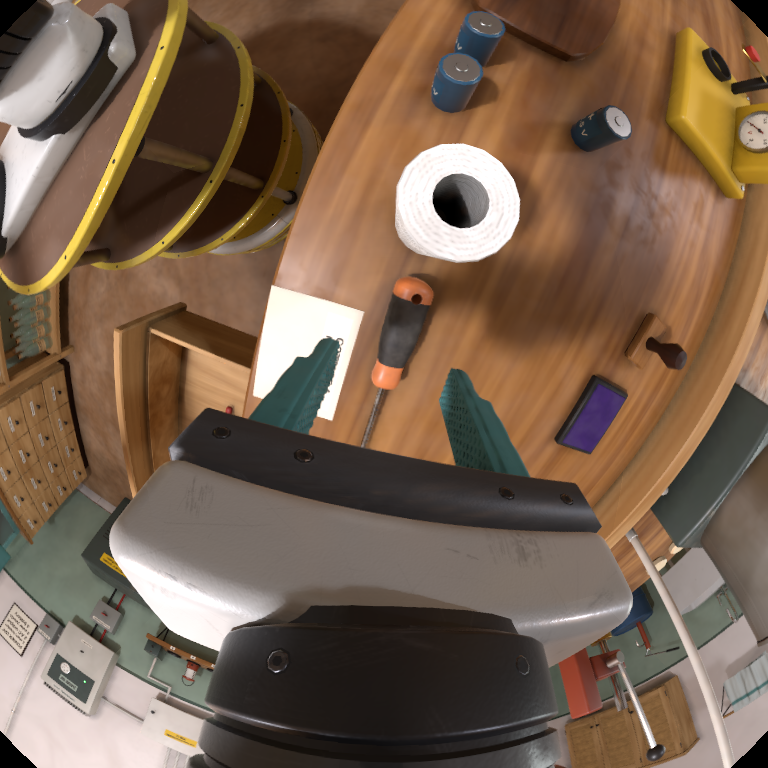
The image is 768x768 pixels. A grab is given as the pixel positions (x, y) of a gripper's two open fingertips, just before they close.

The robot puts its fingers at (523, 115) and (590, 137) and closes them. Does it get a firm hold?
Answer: No

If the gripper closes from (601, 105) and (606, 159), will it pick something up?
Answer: Yes

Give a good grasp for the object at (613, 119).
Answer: [[582, 104], [614, 155]]

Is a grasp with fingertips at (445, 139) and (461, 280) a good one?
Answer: Yes

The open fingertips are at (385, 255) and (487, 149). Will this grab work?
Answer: Yes

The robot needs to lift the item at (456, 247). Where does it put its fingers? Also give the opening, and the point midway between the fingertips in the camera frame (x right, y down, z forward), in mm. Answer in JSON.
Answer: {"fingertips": [[403, 153], [492, 266]], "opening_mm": 83, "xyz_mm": [37, -98, 153]}

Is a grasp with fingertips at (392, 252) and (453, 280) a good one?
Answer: No

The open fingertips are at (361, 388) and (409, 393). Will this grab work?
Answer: No

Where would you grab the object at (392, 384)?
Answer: [[369, 323], [428, 340]]

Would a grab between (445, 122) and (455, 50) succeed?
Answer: Yes

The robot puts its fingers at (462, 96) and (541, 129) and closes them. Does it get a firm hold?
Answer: No

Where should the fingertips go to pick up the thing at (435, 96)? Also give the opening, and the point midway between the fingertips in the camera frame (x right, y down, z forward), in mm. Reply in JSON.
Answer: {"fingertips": [[421, 74], [486, 97]], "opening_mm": 54, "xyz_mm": [56, -236, 160]}

